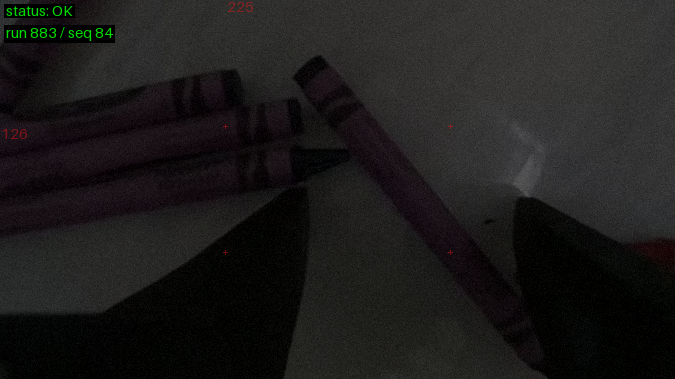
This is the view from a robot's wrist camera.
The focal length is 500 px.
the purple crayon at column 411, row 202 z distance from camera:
10.7 cm
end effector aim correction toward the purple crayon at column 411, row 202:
Right: 0.1 cm, up: 0.5 cm
